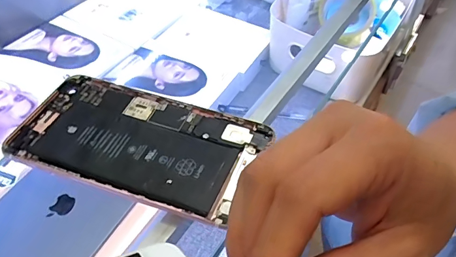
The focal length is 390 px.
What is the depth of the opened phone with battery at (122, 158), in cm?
24.7
